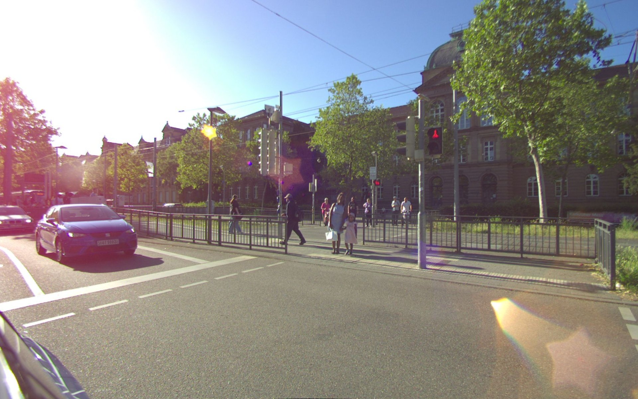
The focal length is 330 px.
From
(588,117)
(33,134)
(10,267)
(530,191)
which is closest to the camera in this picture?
(10,267)

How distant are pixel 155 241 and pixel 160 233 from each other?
2.41 m

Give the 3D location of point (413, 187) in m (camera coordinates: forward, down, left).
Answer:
(58.49, -1.88, -17.58)

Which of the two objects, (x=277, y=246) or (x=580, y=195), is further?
(x=580, y=195)

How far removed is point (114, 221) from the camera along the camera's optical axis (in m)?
9.55

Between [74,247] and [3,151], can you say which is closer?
[74,247]

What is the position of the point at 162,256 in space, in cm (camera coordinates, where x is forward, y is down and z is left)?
(923, 157, 421)

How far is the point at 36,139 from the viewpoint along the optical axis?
3156cm

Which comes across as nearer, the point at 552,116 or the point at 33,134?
the point at 552,116

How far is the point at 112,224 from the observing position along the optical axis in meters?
9.23

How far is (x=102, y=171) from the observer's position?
69125 millimetres

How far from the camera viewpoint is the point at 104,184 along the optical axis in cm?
6470

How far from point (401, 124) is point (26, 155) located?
3705cm

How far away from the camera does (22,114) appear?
31.1 metres

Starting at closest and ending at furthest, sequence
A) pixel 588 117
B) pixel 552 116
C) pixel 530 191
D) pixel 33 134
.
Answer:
pixel 552 116
pixel 588 117
pixel 33 134
pixel 530 191

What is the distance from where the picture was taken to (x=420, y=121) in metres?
6.88

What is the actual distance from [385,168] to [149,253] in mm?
24053

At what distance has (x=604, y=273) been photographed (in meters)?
6.21

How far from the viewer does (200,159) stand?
45.2m

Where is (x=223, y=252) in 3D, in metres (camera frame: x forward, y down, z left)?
(9.74, 1.54, 2.66)

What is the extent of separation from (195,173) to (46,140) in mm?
17947

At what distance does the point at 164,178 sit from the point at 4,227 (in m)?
62.4

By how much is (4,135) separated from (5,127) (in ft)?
3.33
